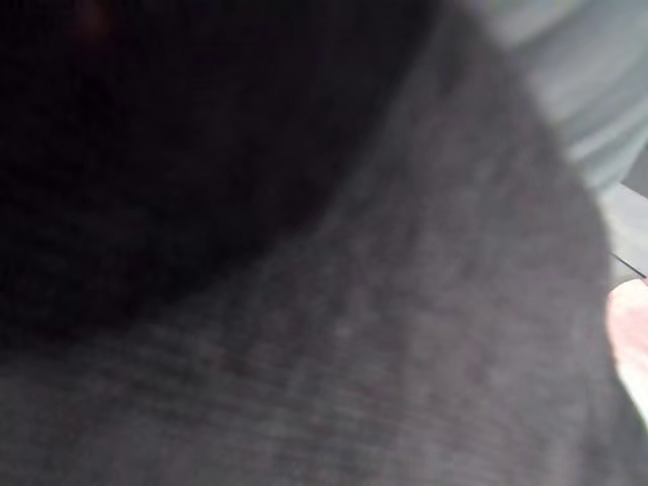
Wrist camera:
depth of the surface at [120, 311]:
3.9 centimetres
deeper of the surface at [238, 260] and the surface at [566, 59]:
The surface at [566, 59]
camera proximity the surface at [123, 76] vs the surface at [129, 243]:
The surface at [129, 243]
